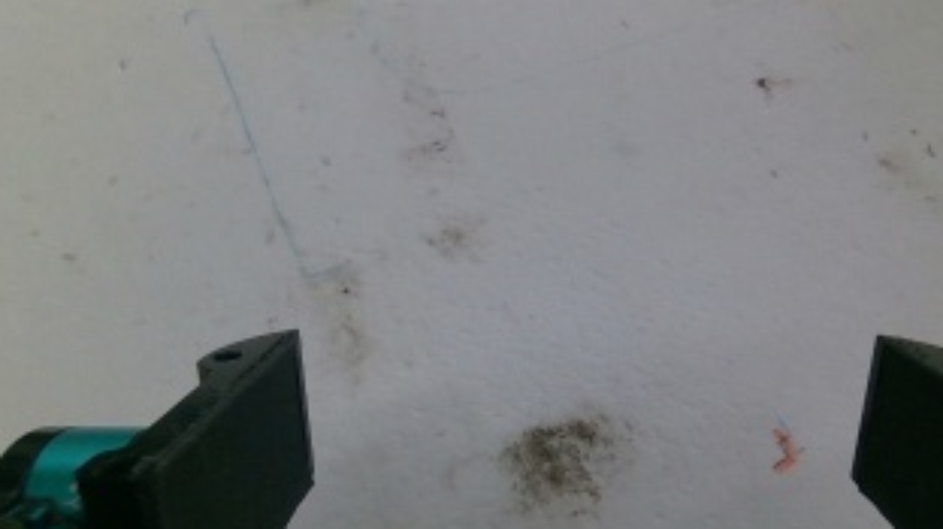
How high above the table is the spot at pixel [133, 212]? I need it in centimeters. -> 0.0 centimeters
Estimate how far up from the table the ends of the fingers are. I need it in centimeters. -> 5.0 centimeters
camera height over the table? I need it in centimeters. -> 15.0 centimeters
